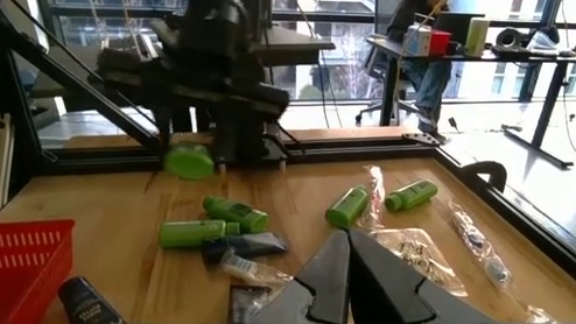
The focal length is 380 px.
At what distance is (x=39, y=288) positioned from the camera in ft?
1.171

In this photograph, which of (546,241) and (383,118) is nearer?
(546,241)

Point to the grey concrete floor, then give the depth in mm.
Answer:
(571, 209), 2162 mm

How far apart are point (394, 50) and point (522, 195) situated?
50.01 inches

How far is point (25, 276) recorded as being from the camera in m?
0.433

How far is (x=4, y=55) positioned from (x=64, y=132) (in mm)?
2733

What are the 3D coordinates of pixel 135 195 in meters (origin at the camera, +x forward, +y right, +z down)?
(0.600, -0.234, 0.052)

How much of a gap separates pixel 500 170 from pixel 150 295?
0.581 metres

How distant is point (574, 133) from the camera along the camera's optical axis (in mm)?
3364

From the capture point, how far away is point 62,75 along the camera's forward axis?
0.600 metres

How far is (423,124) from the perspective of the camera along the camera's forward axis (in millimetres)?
3106

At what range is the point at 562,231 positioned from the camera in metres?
1.956

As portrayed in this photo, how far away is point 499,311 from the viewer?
37.9cm

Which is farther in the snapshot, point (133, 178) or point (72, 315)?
point (133, 178)

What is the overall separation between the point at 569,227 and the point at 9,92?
2483mm

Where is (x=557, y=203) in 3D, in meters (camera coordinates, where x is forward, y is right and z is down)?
(2.235, 1.710, 0.260)

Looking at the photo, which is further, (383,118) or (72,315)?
(383,118)

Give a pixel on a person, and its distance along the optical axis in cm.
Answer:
[412,12], 277.9 cm

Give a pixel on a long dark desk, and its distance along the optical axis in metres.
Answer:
[498,58], 2.372 metres

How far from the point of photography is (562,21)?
361.0 centimetres
